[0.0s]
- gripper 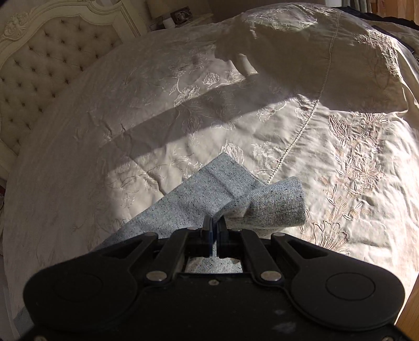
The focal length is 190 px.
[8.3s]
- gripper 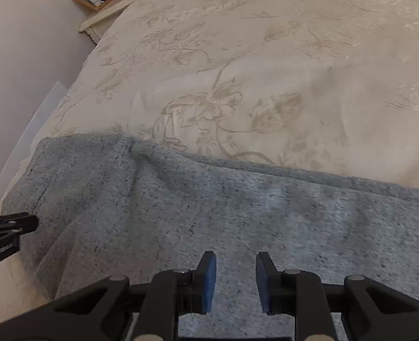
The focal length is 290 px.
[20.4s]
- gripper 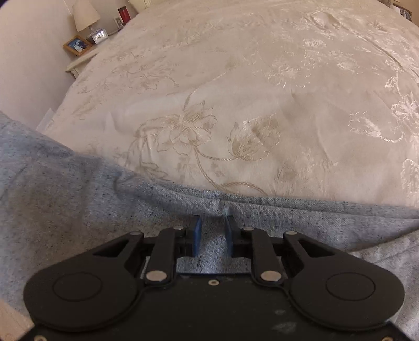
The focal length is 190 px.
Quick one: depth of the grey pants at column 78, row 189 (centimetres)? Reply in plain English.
Around 17.1cm.
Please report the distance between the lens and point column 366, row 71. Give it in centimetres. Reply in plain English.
Close to 21.1cm.
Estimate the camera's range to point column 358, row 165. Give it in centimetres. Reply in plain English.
It's 14.3cm away.
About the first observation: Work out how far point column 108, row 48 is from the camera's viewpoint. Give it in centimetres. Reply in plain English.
118.9cm from the camera.
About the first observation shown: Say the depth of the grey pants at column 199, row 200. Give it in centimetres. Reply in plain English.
The grey pants at column 199, row 200 sits about 32.1cm away.
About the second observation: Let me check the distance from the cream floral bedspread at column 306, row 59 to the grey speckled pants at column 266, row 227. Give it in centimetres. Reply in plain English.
Just about 19.5cm.
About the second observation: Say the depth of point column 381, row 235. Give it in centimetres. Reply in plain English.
The depth is 16.7cm.
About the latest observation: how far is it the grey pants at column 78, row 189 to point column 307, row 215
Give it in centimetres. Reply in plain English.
I'd say 21.7cm.
